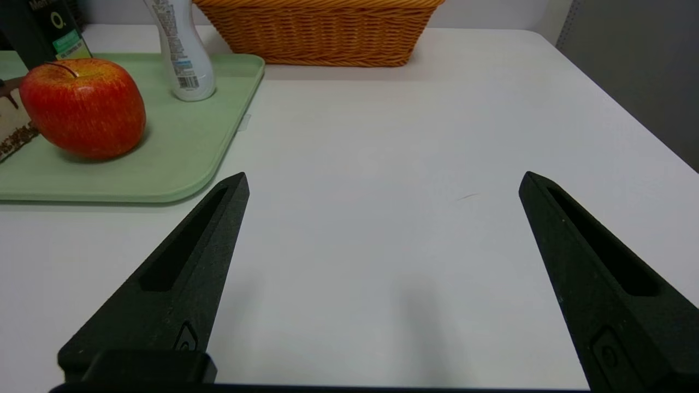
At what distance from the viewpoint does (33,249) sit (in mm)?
230

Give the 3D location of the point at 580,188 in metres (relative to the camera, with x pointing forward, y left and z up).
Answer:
(0.278, -0.181, 0.009)

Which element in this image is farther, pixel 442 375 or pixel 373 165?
pixel 373 165

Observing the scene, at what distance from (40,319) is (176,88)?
0.822 feet

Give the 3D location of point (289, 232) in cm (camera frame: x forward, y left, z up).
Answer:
(24.2, 4.3, -2.3)

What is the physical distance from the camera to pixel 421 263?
223 millimetres

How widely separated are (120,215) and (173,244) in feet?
0.685

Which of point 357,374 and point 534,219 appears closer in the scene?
point 534,219

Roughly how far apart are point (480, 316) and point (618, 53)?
659 mm

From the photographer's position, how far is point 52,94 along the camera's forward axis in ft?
0.822

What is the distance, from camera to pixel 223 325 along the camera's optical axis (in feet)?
0.627

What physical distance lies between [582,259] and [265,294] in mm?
167

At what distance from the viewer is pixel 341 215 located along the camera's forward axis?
0.834ft

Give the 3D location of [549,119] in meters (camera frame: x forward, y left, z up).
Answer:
(0.358, -0.201, 0.081)

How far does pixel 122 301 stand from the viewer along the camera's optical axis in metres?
0.069

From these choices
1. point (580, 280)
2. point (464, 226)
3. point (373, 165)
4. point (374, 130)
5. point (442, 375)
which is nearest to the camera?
point (580, 280)

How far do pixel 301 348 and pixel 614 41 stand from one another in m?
0.723

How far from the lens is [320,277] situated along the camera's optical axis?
0.214 m

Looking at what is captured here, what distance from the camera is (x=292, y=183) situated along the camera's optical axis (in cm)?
28.1

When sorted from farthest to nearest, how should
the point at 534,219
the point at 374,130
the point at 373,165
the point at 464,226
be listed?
the point at 374,130 > the point at 373,165 > the point at 464,226 > the point at 534,219

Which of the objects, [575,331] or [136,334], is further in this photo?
[575,331]

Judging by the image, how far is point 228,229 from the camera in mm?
102

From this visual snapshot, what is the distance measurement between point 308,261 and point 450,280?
8.8 centimetres
